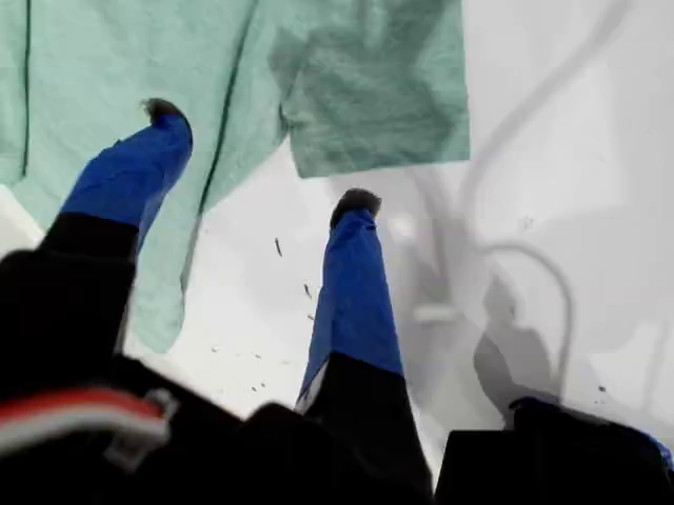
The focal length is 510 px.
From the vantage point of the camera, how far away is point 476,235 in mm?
268

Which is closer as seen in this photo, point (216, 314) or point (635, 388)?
point (635, 388)

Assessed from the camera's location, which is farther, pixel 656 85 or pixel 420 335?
pixel 420 335

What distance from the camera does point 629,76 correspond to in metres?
0.22

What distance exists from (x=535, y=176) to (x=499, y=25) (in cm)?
7.0

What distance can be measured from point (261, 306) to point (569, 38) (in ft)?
0.74

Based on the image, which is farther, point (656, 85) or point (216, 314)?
point (216, 314)

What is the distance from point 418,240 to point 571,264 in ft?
0.25

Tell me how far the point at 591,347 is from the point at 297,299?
16.6cm

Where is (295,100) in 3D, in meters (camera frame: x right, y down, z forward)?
(-0.020, -0.079, 0.269)

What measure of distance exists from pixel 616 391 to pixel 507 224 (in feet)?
0.34

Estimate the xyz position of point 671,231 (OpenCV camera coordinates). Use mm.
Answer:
(151, -9, 233)

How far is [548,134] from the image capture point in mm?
240

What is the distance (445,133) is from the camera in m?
0.26

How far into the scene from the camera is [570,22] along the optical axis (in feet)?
0.72

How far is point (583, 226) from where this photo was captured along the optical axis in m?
0.25

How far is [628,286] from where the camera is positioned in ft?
0.82

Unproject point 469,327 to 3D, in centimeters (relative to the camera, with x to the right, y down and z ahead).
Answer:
(7.5, 4.2, 28.6)

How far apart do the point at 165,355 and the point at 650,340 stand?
31.3 centimetres

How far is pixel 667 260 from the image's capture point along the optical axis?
23.8cm

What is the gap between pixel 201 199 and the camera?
0.31 metres
